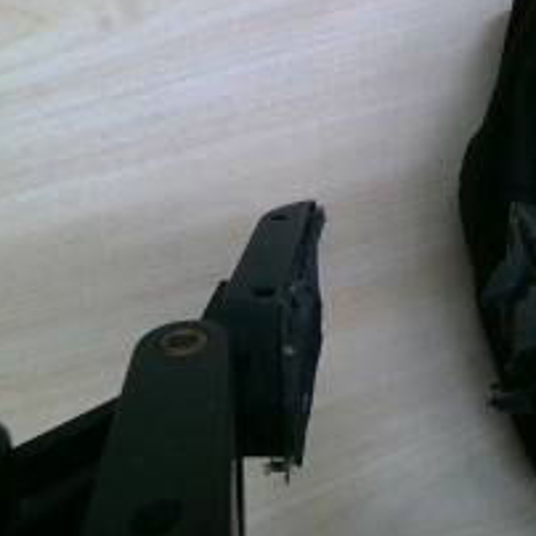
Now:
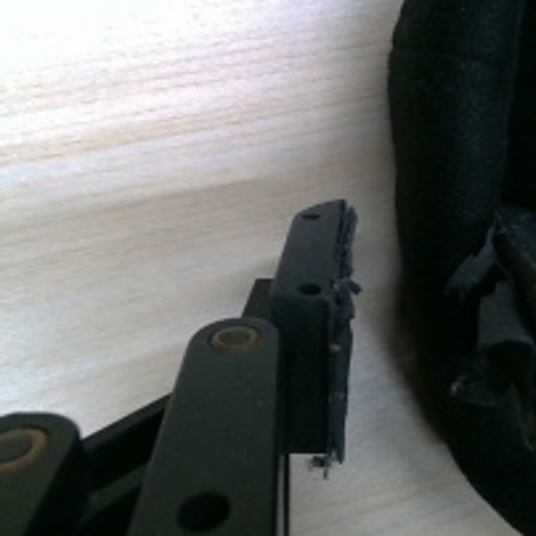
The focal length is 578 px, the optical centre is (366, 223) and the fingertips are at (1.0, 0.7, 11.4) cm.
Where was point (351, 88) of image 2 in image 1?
[428, 214]
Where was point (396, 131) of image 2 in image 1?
[469, 239]
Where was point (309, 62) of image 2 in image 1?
[395, 199]
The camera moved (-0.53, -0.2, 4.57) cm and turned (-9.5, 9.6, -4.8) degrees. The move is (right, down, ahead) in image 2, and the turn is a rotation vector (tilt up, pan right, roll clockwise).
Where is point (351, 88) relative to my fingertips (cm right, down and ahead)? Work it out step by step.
In image 1: (428, 214)
Lens distortion: small
Without the rotation = (428, 214) rotated by (9.5, -9.6, 4.8) degrees = (336, 118)
Shift in y = 118 - 88 = 30 px
Pixels from centre = 118 - 223 = -105 px
Depth = (focal length * move down - pixels from centre * move ahead) / shift = (578 * (-0.2) - (-105) * 4.57) / 30 = (-115.6 - (-479.85)) / 30 = 364.25 / 30 = 12.1 cm
Right of the camera = (x - centre x) * depth / focal length = (351 - 366) * 12.1 / 578 = -0.3 cm
Down from the camera = (y - centre y) * depth / focal length = (88 - 223) * 12.1 / 578 = -2.8 cm
Offset = (right, down, depth) - fingertips = (-0.3, -2.8, 12.1) - (1.0, 0.7, 11.4) = (-1.3, -3.5, 0.7) cm
Between the fingers? no
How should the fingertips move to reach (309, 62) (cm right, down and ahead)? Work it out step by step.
In image 1: (395, 199)
Lens distortion: small
Without the rotation = (395, 199) rotated by (9.5, -9.6, 4.8) degrees = (303, 99)
Shift in y = 99 - 62 = 37 px
Pixels from centre = 99 - 223 = -124 px
Depth = (focal length * move down - pixels from centre * move ahead) / shift = (578 * (-0.2) - (-124) * 4.57) / 37 = (-115.6 - (-566.68)) / 37 = 451.08 / 37 = 12.2 cm
Right of the camera = (x - centre x) * depth / focal length = (309 - 366) * 12.2 / 578 = -1.2 cm
Down from the camera = (y - centre y) * depth / focal length = (62 - 223) * 12.2 / 578 = -3.4 cm
Offset = (right, down, depth) - fingertips = (-1.2, -3.4, 12.2) - (1.0, 0.7, 11.4) = (-2.2, -4.1, 0.8) cm
Between the fingers? no
